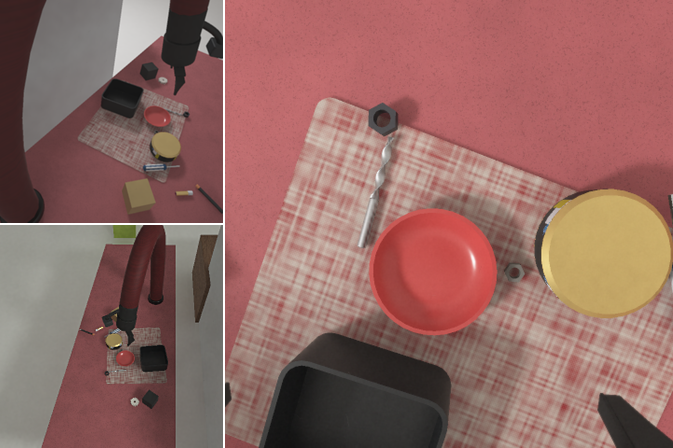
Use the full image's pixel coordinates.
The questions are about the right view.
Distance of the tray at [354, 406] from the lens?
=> 0.287 meters.
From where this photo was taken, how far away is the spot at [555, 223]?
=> 0.239 meters.
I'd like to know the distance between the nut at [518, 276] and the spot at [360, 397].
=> 0.152 meters.
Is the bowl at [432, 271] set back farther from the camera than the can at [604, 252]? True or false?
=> True.
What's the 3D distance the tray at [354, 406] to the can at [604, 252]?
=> 0.216 meters.
